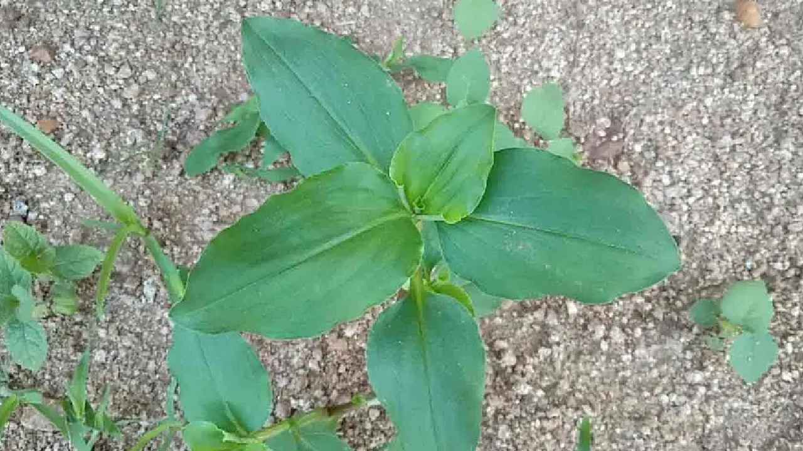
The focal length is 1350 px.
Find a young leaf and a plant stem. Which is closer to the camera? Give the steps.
Young leaf: at (300, 254), depth ~ 28.6 cm
Plant stem: at (315, 416), depth ~ 36.7 cm
Depths: 28.6 < 36.7
Closer: young leaf
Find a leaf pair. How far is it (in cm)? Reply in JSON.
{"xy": [742, 326], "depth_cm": 39.0}
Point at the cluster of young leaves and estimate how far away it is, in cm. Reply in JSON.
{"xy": [393, 242], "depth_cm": 28.9}
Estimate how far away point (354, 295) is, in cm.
28.6
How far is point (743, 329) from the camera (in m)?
0.391
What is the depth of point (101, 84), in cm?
43.0
